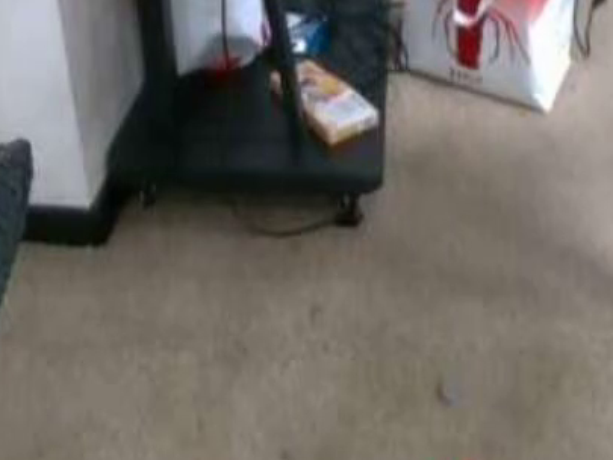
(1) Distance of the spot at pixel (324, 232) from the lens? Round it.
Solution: The spot at pixel (324, 232) sits about 108 cm away.
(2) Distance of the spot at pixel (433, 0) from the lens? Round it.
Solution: The spot at pixel (433, 0) sits about 130 cm away.
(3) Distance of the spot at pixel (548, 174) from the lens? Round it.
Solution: The spot at pixel (548, 174) sits about 117 cm away.
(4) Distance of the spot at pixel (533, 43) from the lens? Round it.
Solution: The spot at pixel (533, 43) sits about 123 cm away.
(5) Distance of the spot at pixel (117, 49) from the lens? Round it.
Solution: The spot at pixel (117, 49) sits about 111 cm away.
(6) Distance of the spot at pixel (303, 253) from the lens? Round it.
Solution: The spot at pixel (303, 253) sits about 105 cm away.
